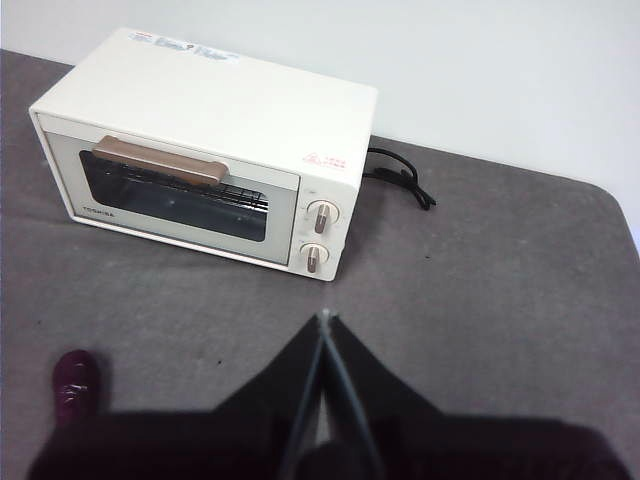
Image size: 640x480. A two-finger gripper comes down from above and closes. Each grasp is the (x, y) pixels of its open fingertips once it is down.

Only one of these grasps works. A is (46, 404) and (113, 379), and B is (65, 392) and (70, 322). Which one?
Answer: A

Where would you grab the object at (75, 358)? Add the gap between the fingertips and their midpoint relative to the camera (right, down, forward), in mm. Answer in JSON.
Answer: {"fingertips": [[45, 399], [111, 383]], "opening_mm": 64, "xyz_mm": [-264, 162, 480]}

